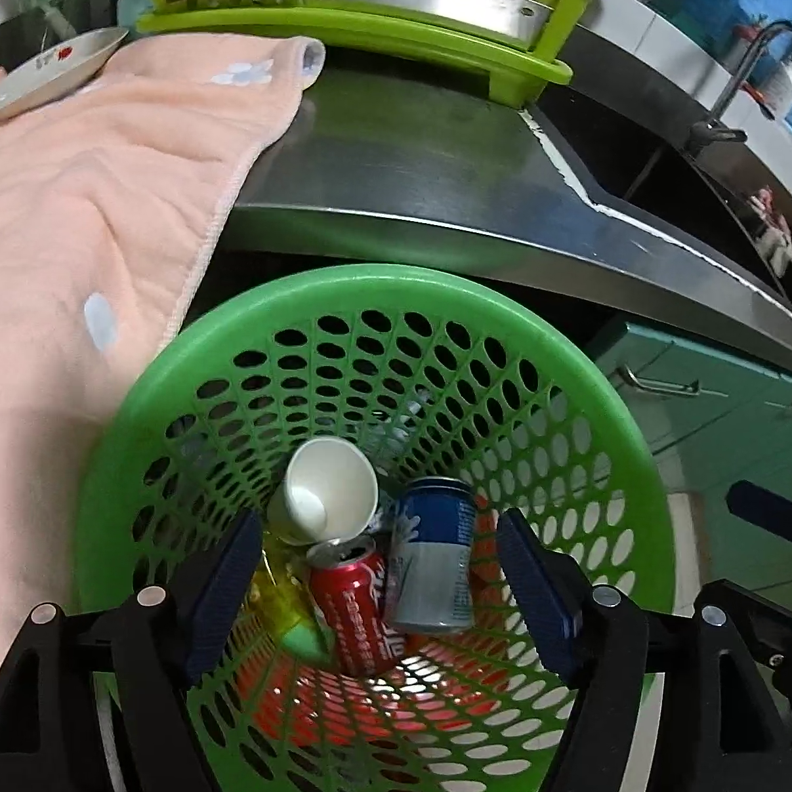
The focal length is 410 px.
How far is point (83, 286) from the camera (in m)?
0.128
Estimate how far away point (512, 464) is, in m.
0.265
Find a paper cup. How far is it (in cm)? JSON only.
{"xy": [326, 491], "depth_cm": 28.7}
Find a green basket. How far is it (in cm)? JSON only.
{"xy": [592, 405], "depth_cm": 19.8}
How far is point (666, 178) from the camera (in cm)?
49.8
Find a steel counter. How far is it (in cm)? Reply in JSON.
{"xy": [429, 176], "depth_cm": 19.6}
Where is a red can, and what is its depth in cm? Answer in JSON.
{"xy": [352, 599], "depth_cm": 26.2}
